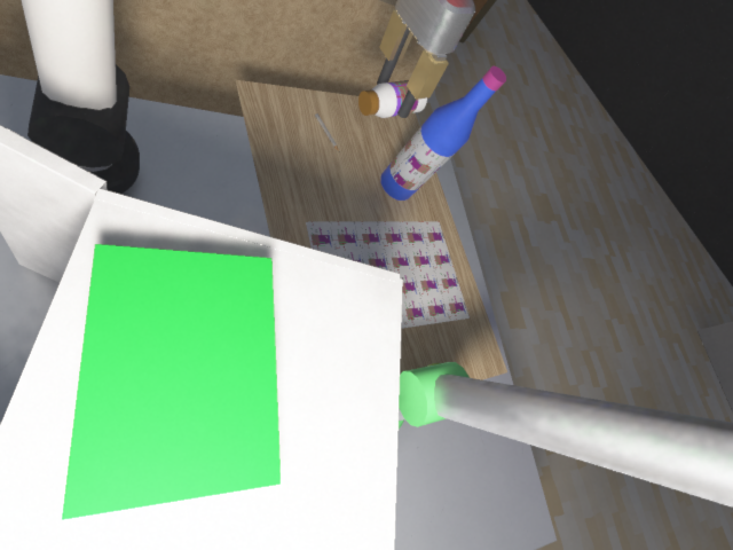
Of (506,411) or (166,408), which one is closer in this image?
(166,408)

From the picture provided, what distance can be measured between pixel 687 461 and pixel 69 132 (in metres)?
0.65

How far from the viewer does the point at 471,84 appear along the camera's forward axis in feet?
7.80

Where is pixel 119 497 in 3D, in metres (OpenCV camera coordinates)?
(-0.144, 0.130, 0.250)

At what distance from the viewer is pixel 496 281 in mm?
1886

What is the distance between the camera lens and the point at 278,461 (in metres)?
0.29

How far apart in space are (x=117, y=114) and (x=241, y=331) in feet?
1.22

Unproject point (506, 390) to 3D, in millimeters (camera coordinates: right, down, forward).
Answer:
(137, 113, 419)

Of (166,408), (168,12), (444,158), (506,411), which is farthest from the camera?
(168,12)

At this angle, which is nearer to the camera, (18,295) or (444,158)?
(18,295)

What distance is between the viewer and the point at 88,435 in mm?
254

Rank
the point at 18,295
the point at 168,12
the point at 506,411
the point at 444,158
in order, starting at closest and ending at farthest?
the point at 506,411
the point at 18,295
the point at 444,158
the point at 168,12

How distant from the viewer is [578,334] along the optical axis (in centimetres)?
200.1

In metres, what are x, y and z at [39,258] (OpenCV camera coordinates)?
(-0.375, -0.019, 0.490)

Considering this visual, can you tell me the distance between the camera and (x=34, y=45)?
419 millimetres

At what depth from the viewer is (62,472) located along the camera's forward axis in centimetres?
25.8

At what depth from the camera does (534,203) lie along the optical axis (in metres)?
2.23

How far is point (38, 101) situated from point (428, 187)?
666mm

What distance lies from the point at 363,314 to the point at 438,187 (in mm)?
605

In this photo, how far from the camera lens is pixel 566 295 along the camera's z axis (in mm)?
2066

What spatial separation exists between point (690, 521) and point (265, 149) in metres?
2.33

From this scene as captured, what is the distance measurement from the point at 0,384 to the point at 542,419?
0.58 meters

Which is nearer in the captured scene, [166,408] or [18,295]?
[166,408]
